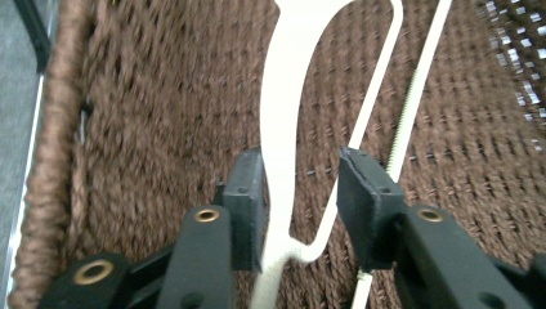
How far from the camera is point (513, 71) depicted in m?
0.213

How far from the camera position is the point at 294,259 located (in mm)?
170

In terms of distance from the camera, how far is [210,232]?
0.212 ft

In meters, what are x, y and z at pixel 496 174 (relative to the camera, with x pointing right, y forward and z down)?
(0.151, 0.187, 0.014)

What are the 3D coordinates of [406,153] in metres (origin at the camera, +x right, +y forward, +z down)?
(0.091, 0.190, 0.000)

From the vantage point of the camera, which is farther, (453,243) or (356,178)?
(356,178)

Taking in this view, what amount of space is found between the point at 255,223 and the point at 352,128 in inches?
5.42

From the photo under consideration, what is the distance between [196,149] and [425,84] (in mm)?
174

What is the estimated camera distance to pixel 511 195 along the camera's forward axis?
0.183m

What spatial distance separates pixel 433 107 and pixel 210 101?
16.1 cm

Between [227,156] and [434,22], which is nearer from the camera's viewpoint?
[227,156]

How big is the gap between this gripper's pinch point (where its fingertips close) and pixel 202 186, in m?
0.087

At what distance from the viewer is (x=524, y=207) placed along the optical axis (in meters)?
0.181

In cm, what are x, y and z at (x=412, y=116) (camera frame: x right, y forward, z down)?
(9.8, 19.6, -2.7)

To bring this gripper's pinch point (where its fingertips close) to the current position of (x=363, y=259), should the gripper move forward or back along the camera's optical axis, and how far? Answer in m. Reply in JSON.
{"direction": "back", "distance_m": 0.032}

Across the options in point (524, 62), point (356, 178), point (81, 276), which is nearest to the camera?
point (81, 276)

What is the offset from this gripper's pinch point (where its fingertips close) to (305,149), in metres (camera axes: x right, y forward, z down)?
(0.012, 0.077, -0.010)

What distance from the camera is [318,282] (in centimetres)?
16.6

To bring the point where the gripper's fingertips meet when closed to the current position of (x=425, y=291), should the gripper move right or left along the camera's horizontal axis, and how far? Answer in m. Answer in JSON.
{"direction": "right", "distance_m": 0.025}

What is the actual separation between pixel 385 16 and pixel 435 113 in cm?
9.2

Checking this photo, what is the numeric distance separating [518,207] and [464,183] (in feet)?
0.123

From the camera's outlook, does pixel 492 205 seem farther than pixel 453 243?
Yes

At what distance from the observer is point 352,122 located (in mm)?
198

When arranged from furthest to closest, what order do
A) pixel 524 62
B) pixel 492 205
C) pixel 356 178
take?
pixel 524 62 → pixel 492 205 → pixel 356 178

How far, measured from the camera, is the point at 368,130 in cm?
19.6

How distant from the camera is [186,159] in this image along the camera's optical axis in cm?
18.4

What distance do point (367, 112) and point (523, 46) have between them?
142 millimetres
